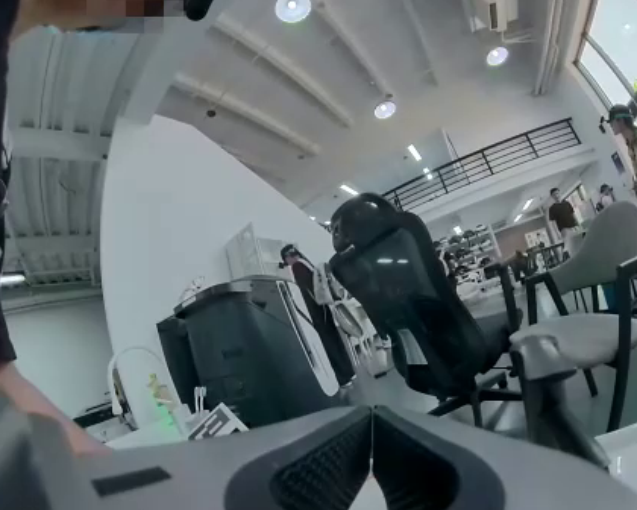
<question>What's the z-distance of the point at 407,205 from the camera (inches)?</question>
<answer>227.5</answer>
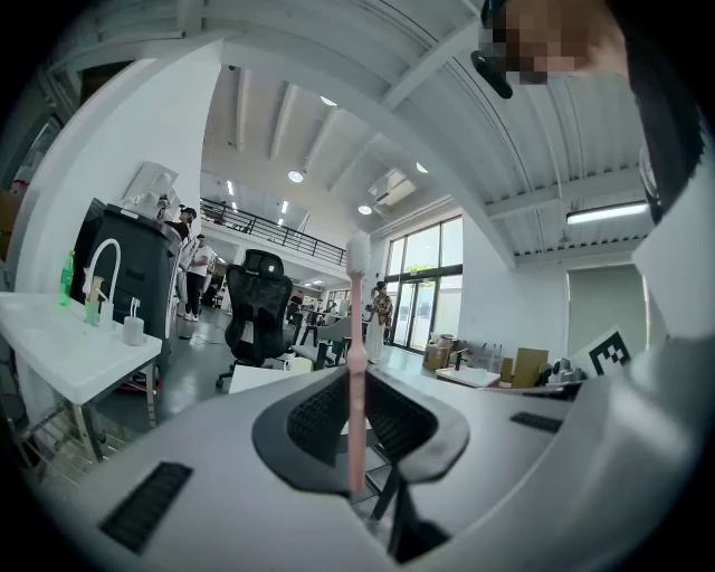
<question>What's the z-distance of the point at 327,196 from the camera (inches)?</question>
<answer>247.2</answer>
